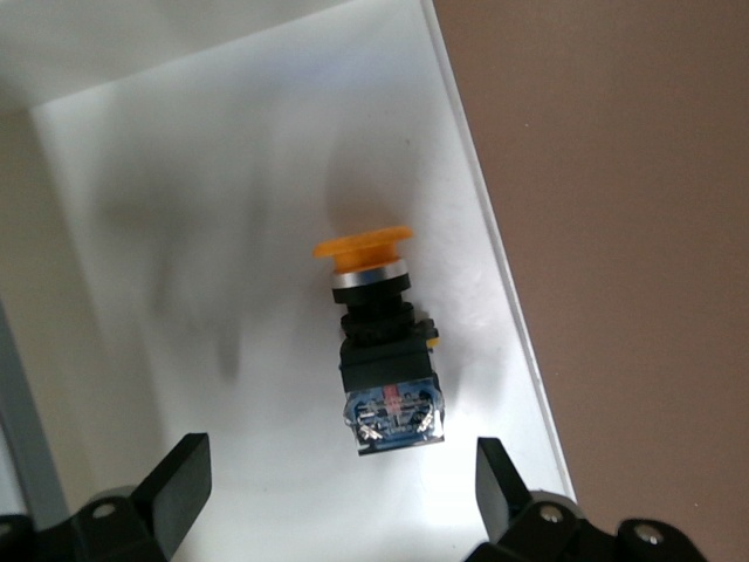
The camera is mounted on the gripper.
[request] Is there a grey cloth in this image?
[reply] No
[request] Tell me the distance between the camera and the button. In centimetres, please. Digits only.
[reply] 16.5
